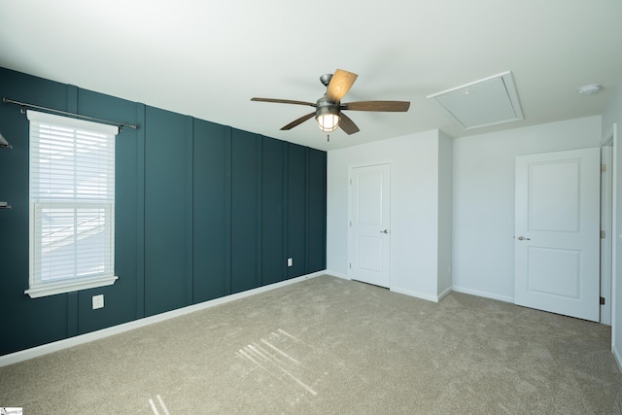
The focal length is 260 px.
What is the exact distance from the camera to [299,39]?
179 cm

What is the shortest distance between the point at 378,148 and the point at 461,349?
306cm

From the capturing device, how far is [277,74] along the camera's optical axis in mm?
2252

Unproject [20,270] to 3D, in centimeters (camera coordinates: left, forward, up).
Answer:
(249, 226, -54)

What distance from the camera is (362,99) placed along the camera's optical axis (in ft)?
8.95

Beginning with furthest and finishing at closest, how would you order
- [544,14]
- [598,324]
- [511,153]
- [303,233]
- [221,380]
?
[303,233] > [511,153] > [598,324] > [221,380] > [544,14]

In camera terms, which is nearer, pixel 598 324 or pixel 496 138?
pixel 598 324

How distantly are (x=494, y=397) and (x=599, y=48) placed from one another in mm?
2553

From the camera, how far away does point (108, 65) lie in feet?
7.02

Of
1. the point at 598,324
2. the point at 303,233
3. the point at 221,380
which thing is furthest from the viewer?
the point at 303,233

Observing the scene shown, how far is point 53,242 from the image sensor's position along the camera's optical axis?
240cm

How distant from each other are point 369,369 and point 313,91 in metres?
2.54

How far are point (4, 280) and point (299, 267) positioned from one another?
11.5 feet

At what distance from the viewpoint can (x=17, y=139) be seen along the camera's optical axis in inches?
88.4

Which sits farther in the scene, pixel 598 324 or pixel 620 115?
pixel 598 324

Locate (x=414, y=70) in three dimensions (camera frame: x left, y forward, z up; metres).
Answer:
(-0.85, 2.15, 1.12)

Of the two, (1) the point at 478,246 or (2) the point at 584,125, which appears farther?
(1) the point at 478,246

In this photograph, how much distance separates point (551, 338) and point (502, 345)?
0.61 metres

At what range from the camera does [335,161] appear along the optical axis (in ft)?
16.8

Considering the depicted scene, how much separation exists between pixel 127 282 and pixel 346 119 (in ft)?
9.25

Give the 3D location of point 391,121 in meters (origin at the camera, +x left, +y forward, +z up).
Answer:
(-1.03, 3.39, 1.11)

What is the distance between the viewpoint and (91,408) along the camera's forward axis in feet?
5.68

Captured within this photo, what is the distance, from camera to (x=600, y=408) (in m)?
1.75
